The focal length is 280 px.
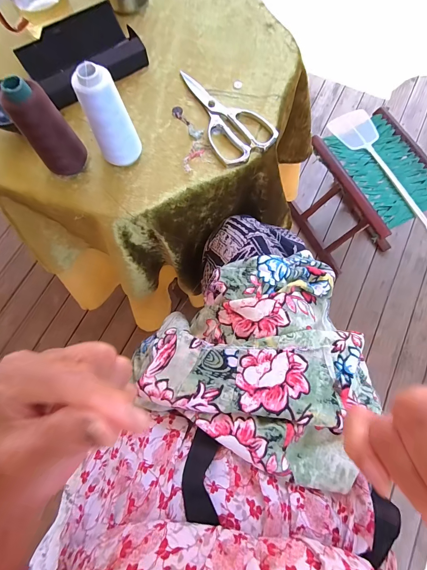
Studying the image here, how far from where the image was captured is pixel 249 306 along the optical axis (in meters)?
0.339

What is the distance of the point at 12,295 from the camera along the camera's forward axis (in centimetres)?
88.1

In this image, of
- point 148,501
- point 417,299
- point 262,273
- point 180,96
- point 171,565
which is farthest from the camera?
point 417,299

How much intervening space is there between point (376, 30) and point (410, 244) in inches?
42.46

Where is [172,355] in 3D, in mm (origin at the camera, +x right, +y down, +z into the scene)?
(-49, 85, 344)

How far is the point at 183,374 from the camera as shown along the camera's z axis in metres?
0.329

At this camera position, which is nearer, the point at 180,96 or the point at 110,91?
the point at 110,91

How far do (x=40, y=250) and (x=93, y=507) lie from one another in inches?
15.26

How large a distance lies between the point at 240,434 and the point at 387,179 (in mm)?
678

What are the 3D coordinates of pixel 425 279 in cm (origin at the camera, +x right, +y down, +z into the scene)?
(68.6, -1.9, 89.8)

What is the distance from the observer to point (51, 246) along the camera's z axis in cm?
49.2

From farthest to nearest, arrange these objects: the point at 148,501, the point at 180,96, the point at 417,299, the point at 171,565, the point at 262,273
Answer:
the point at 417,299, the point at 180,96, the point at 262,273, the point at 148,501, the point at 171,565

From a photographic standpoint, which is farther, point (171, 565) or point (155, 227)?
point (155, 227)

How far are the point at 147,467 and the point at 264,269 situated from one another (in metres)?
0.255

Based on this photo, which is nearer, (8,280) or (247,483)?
(247,483)

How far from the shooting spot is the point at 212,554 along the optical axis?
21.9cm

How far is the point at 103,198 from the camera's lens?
35.6 centimetres

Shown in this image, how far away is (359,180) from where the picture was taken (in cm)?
67.6

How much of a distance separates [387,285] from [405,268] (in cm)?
8.7

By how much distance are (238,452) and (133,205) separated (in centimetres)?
30.4

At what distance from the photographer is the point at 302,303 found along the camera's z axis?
13.89 inches

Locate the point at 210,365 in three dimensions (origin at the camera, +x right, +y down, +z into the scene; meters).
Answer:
(-0.002, 0.094, 0.329)

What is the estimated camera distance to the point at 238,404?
303mm
